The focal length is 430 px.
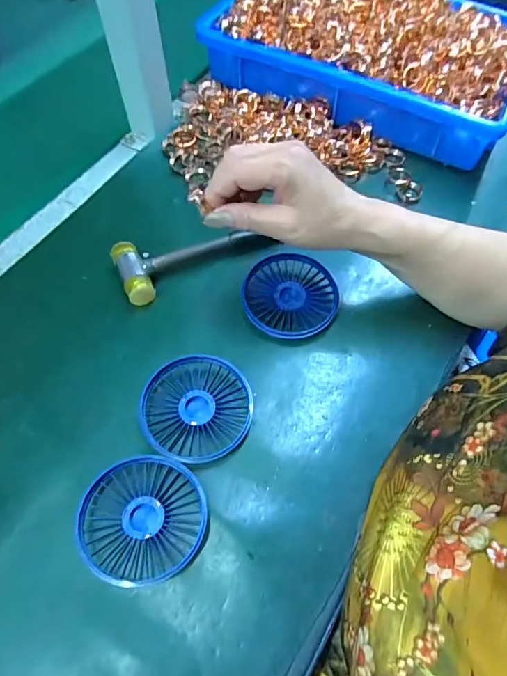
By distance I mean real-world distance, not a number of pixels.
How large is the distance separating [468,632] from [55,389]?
0.329m

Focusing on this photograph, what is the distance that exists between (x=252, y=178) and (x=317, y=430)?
19.7 cm

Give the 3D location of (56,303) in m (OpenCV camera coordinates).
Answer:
(-0.178, -0.028, 0.405)

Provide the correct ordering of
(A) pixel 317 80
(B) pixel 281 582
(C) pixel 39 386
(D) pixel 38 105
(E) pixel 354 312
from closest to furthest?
(B) pixel 281 582 < (C) pixel 39 386 < (E) pixel 354 312 < (A) pixel 317 80 < (D) pixel 38 105

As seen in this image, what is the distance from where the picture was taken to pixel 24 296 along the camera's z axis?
0.411 metres

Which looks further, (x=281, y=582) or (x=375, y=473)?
(x=375, y=473)

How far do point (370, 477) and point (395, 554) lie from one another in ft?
0.297

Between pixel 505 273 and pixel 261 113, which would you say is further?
pixel 261 113

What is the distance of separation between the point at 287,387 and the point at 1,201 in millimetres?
439

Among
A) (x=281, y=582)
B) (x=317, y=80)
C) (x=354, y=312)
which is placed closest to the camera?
(x=281, y=582)

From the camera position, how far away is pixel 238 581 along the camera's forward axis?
285 mm

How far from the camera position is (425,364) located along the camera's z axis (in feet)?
1.239

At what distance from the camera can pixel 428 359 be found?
38.0 centimetres

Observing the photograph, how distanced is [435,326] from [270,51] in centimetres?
35.1

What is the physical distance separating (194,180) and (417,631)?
1.482 ft

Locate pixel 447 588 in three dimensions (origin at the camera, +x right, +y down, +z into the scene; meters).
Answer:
(0.098, 0.127, 0.198)

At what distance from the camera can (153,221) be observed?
46.1 cm

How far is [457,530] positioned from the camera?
0.206m

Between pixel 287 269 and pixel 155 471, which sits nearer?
pixel 155 471

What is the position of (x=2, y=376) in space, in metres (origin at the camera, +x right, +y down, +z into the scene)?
(-0.208, 0.035, 0.364)

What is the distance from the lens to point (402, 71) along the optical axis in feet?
1.563

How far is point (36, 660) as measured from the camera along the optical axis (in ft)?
0.866

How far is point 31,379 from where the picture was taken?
36.2 centimetres
